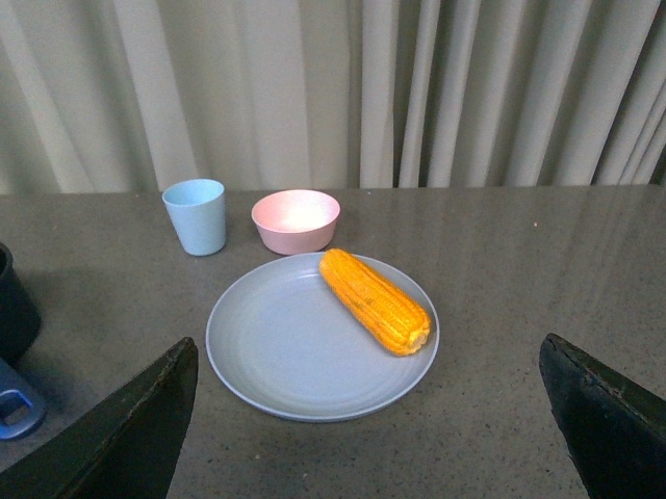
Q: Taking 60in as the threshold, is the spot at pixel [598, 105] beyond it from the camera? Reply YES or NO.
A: NO.
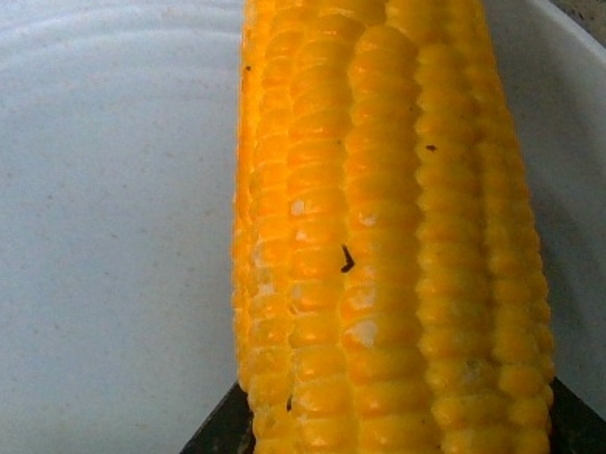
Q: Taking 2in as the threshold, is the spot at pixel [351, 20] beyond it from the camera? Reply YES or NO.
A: YES.
